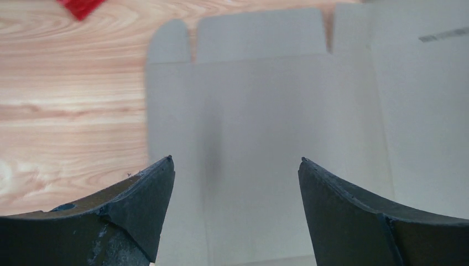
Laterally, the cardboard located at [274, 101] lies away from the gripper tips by 4.7 cm to the right.
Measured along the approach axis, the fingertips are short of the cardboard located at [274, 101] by 14.8 cm.
